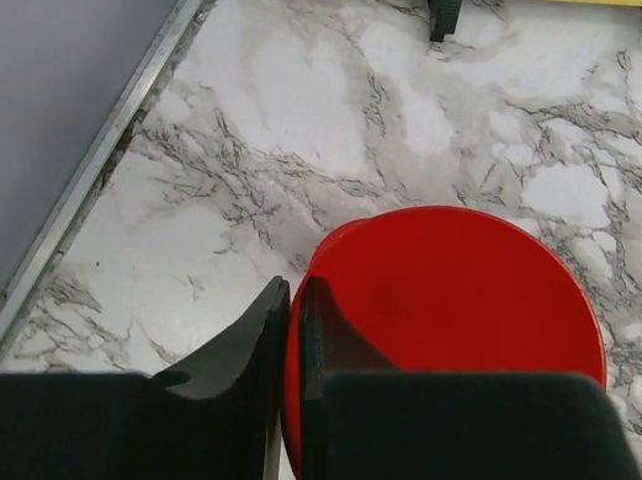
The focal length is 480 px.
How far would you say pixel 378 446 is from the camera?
0.099ft

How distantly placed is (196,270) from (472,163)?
0.194 metres

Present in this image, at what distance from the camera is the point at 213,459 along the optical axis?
53 millimetres

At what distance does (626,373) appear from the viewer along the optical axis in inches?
12.26

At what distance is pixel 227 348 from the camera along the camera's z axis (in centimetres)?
8.9

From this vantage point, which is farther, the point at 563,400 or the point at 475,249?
the point at 475,249

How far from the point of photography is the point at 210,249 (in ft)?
1.051

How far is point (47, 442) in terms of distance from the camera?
30 millimetres

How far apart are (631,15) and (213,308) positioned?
33.4 centimetres

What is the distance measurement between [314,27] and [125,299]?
221mm

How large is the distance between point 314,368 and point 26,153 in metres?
0.283

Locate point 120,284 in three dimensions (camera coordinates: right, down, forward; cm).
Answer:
(-13.5, 3.0, 32.3)

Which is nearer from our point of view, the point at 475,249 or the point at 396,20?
the point at 475,249

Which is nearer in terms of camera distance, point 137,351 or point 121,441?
point 121,441

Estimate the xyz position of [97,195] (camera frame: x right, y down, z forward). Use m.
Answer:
(-0.151, -0.030, 0.324)

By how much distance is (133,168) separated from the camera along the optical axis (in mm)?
321

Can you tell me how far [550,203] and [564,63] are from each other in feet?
0.302

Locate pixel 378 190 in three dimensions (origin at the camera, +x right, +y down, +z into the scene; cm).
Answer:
(3.8, -3.3, 31.5)

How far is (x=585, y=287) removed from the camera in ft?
1.021

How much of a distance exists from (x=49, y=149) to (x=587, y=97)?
1.141ft

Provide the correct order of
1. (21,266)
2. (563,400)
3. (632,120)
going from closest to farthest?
(563,400), (632,120), (21,266)

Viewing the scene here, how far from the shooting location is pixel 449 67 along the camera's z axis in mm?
312

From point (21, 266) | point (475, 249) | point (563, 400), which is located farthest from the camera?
point (21, 266)
